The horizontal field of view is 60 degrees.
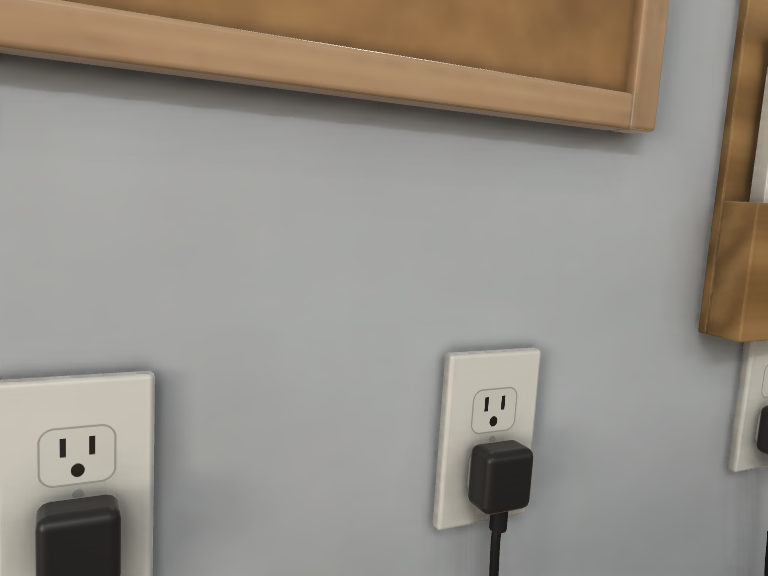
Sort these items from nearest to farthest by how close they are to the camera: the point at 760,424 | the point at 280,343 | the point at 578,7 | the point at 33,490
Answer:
the point at 33,490, the point at 280,343, the point at 578,7, the point at 760,424

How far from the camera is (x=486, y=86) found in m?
0.372

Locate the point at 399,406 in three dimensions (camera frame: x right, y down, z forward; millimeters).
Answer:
(9, 71, 404)

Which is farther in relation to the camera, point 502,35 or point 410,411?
point 410,411

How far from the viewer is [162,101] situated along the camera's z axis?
32.0cm

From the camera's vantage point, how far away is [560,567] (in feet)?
1.592

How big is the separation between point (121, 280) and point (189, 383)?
0.063 m

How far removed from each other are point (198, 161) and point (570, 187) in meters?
0.237

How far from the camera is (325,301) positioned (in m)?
0.373

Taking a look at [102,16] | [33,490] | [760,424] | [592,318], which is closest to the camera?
[102,16]

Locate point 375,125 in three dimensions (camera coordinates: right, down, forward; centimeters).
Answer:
(-0.5, -9.0, 37.0)

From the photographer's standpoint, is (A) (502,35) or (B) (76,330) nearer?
(B) (76,330)

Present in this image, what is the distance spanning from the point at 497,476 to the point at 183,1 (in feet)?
1.006

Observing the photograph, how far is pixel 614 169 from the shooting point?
451mm

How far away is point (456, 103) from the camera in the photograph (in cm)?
36.5

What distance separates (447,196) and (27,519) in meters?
0.274

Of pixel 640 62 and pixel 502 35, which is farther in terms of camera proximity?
pixel 640 62

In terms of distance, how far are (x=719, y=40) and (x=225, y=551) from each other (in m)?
0.468

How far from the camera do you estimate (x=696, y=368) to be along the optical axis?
0.518 metres

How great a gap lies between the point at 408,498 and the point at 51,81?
0.986 feet

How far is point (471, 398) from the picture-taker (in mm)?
416

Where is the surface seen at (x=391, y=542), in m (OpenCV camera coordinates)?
(0.005, 0.158, 0.417)

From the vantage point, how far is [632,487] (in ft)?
1.661
